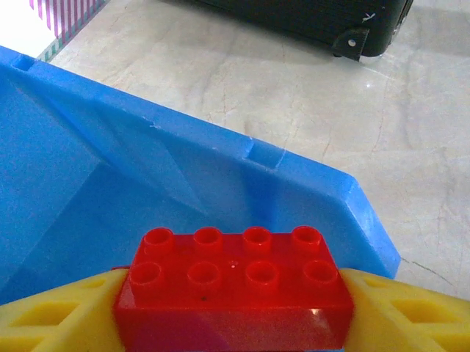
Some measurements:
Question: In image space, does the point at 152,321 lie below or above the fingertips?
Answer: In the picture, the point at 152,321 is below the fingertips.

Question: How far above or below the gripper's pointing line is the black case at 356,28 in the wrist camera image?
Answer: Target offset 0.078m up.

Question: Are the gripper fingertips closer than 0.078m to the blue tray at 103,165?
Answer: No

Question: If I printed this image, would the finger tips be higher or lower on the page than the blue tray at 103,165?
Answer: In the image, the finger tips appear lower than the blue tray at 103,165.

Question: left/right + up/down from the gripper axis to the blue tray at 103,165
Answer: You'd move 0.108m left and 0.025m down.

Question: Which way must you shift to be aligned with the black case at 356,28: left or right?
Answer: The answer is right.

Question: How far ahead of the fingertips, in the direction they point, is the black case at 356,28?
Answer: I'd say 0.178m.

